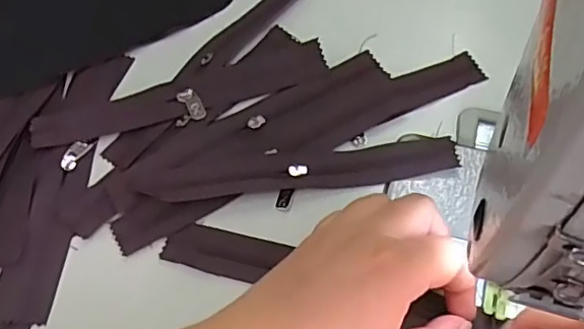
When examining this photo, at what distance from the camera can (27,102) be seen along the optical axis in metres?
0.377

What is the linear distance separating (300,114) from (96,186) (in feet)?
0.423

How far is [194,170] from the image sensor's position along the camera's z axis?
338mm

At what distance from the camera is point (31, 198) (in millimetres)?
336

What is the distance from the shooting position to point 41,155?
0.351 meters

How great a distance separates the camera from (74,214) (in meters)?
0.334

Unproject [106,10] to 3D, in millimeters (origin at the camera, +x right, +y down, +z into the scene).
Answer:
(-146, -121, 461)

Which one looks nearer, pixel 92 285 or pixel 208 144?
pixel 92 285

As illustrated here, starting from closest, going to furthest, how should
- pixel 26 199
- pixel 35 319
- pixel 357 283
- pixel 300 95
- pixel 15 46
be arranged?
pixel 357 283 < pixel 35 319 < pixel 26 199 < pixel 300 95 < pixel 15 46

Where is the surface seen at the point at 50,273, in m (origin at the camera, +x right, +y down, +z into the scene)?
(-0.132, 0.059, 0.318)

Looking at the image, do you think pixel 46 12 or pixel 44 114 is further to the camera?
pixel 46 12

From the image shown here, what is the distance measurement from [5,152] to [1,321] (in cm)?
10.2

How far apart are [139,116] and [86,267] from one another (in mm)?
102

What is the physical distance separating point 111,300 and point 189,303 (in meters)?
0.042

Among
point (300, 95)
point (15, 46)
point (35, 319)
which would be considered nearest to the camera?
point (35, 319)

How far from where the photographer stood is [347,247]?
256mm

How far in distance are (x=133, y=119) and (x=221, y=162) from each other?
0.071m

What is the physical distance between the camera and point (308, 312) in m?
0.238

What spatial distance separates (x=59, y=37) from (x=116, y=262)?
20.5cm

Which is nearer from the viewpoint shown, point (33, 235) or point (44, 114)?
point (33, 235)

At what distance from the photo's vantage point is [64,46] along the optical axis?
0.436 m

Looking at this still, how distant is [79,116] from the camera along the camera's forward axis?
14.65 inches

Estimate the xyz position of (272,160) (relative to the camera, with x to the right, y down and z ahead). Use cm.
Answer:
(-1.1, -0.2, 34.4)
